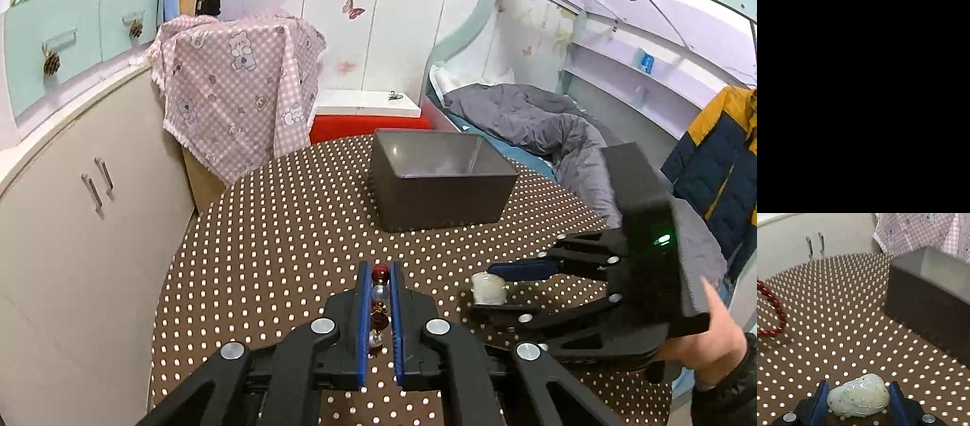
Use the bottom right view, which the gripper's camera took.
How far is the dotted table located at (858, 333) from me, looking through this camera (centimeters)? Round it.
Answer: 19 cm
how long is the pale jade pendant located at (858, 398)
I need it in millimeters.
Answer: 42 mm
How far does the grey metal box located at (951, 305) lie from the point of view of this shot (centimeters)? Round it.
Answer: 13 cm
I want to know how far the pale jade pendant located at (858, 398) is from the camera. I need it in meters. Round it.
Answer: 0.11 m
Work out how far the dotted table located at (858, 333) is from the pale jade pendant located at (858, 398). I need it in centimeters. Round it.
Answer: 9 cm
